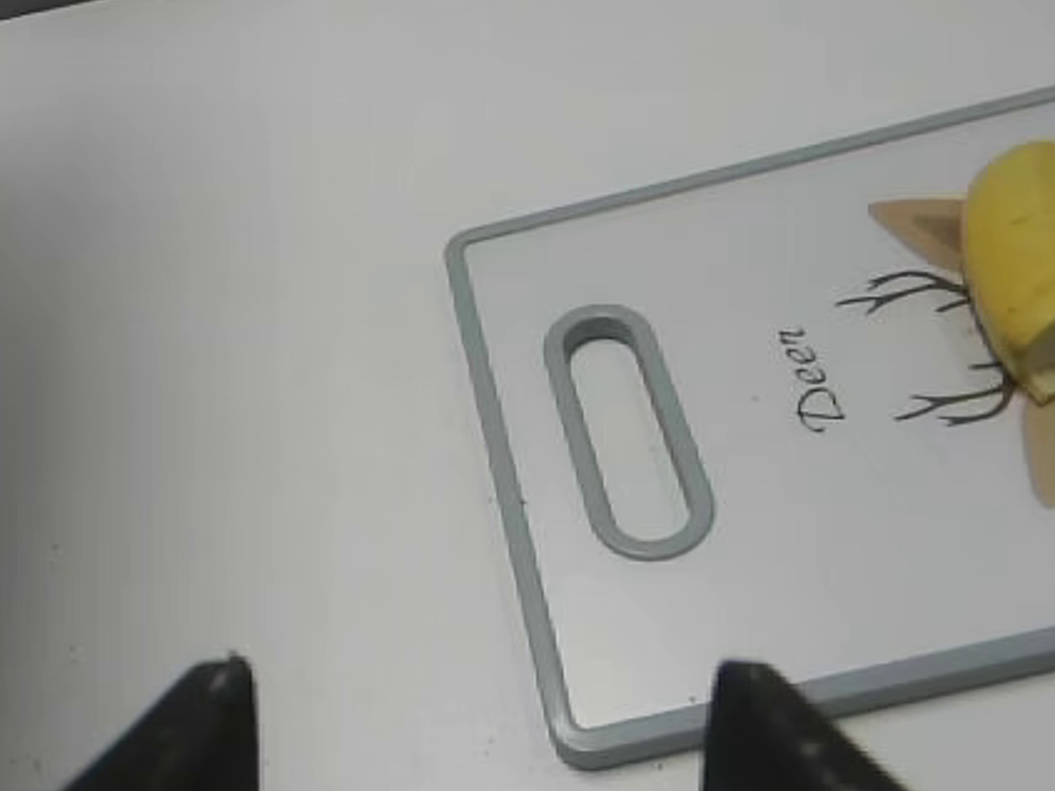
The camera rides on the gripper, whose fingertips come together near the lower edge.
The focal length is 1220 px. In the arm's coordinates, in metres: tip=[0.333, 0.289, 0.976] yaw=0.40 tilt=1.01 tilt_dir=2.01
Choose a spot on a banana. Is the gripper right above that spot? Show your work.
Banana: pixel (1043, 300)
Where the gripper would land: below the image
Error right in the image ≈ 0.165 m
Error up in the image ≈ 0.216 m
Image right, in the arm's axes = (cos(yaw), sin(yaw)) = (cos(0.40), sin(0.40)) = (0.921, 0.389)
Image up, in the arm's axes = (-sin(yaw), cos(yaw)) = (-0.389, 0.921)
Move = error right × image right + error up × image up = 0.165 × (0.921, 0.389) + 0.216 × (-0.389, 0.921) = (0.068, 0.263) m
Goal = tip + move = (0.333, 0.289) + (0.068, 0.263) = (0.401, 0.552) m
Length of the move = √(0.068² + 0.263²) = 0.272 m
Lined up (within 0.02 m)? 0.272 ≥ 0.02, so no
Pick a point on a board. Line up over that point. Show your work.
Board: pixel (766, 450)
Where the gripper would land: below the image
Error right in the image ≈ 0.082 m
Error up in the image ≈ 0.187 m
Image right, in the arm's axes = (cos(yaw), sin(yaw)) = (cos(0.40), sin(0.40)) = (0.921, 0.389)
Image up, in the arm's axes = (-sin(yaw), cos(yaw)) = (-0.389, 0.921)
Move = error right × image right + error up × image up = 0.082 × (0.921, 0.389) + 0.187 × (-0.389, 0.921) = (0.003, 0.204) m
Goal = tip + move = (0.333, 0.289) + (0.003, 0.204) = (0.336, 0.493) m
Length of the move = √(0.003² + 0.204²) = 0.204 m
Already lined up (within 0.02 m)? 0.204 ≥ 0.02, so no
